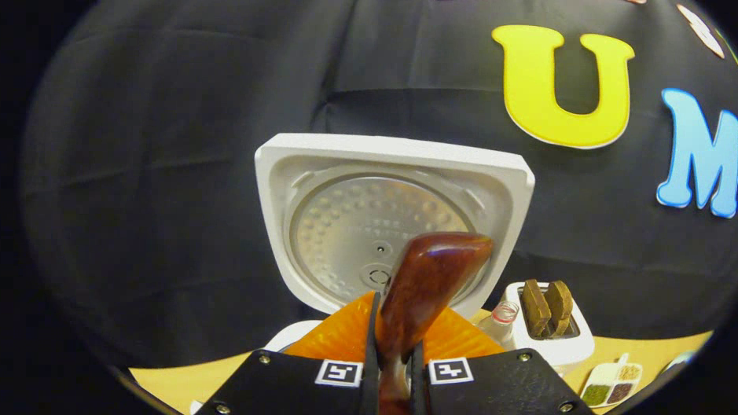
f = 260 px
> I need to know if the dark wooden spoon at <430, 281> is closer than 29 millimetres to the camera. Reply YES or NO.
NO
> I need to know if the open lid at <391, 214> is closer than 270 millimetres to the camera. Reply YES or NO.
YES
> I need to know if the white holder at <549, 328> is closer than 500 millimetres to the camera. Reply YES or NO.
YES
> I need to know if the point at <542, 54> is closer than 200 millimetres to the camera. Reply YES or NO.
NO
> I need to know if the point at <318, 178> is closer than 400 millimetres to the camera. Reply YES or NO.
YES
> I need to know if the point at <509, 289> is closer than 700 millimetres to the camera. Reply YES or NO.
YES
